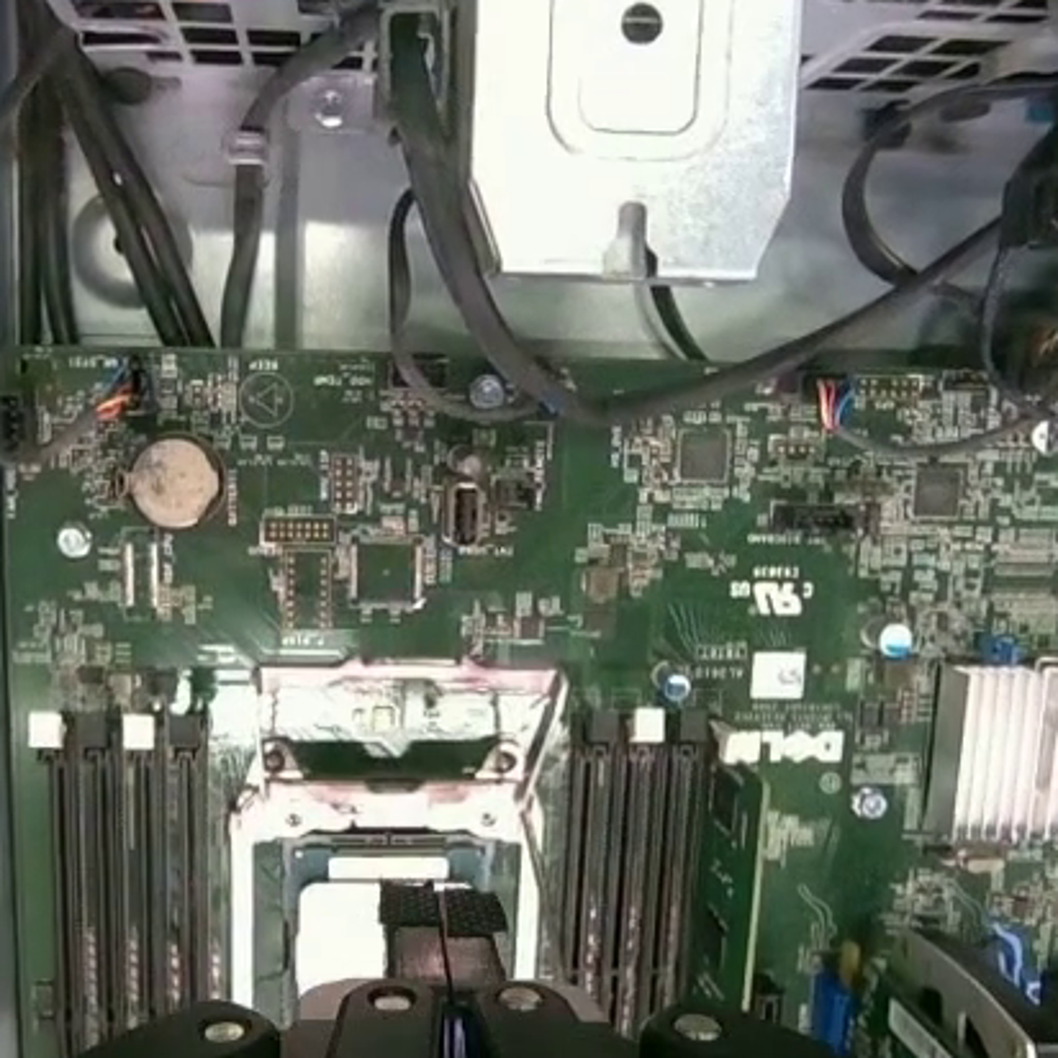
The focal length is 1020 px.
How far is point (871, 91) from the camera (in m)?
0.234
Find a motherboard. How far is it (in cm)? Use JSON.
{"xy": [802, 730], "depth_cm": 25.2}
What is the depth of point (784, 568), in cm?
24.6
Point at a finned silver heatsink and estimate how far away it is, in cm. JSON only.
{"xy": [1031, 743], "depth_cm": 24.5}
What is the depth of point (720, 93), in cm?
14.8
